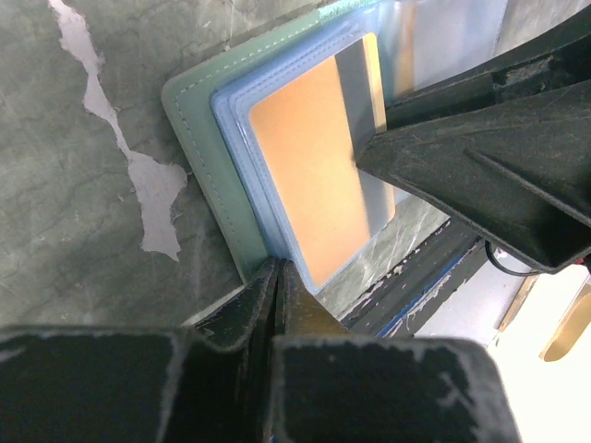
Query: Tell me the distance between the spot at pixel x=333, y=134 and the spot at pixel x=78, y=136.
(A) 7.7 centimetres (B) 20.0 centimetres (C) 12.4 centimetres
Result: A
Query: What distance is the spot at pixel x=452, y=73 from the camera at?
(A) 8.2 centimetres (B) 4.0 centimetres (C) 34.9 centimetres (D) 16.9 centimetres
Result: D
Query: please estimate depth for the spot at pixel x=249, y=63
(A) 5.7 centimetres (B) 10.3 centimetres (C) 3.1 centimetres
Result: B
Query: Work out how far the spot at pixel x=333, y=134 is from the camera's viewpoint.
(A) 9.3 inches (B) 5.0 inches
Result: B
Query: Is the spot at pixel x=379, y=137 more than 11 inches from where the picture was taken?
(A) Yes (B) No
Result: B
